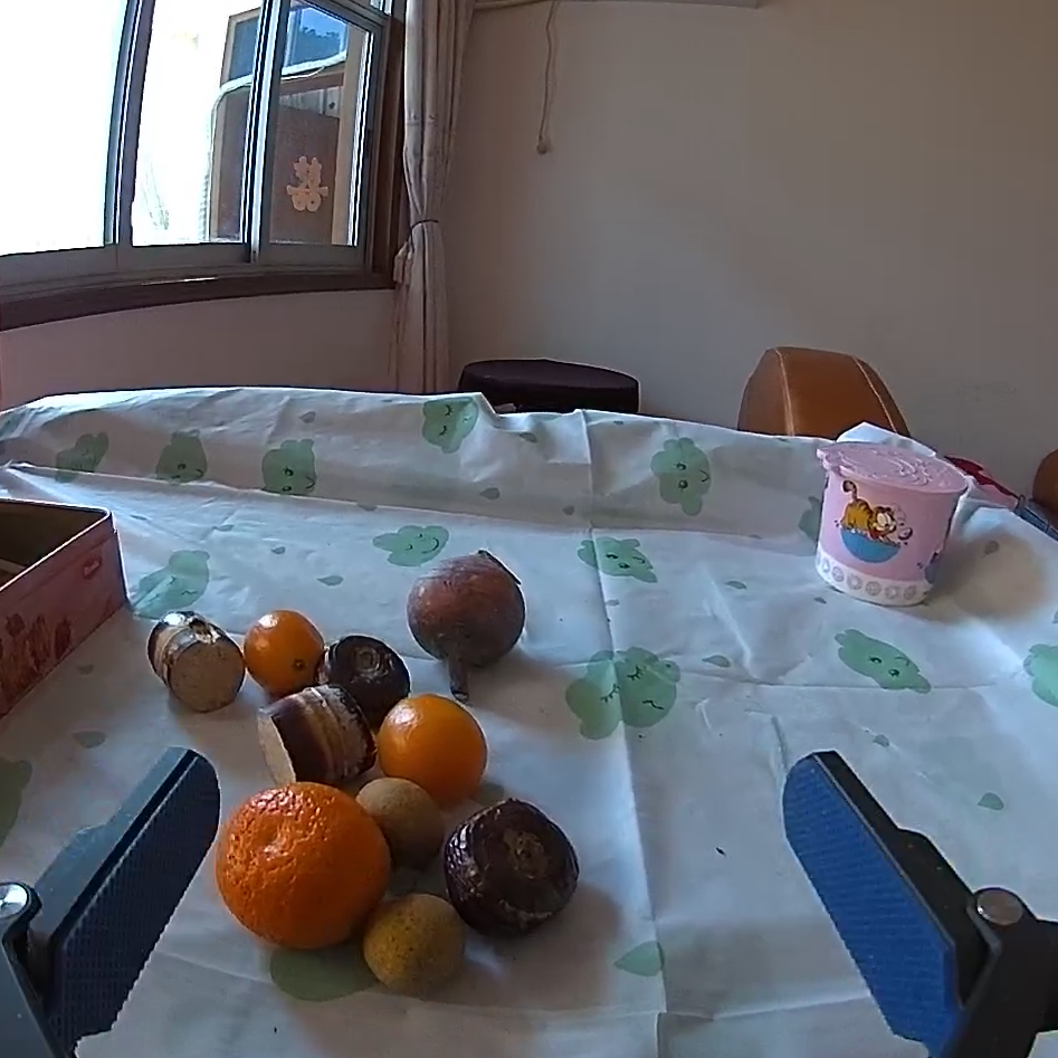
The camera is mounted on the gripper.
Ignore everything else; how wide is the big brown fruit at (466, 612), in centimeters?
Just about 4.8 centimeters.

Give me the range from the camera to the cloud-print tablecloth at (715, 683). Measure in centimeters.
Close to 29.4 centimeters.

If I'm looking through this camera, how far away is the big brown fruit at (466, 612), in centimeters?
Roughly 27.6 centimeters from the viewpoint.

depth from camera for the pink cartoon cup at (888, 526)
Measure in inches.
The camera is 14.3 inches from the pink cartoon cup at (888, 526).

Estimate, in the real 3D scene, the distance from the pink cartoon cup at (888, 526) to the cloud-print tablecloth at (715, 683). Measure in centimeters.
Straight line: 17.1 centimeters.

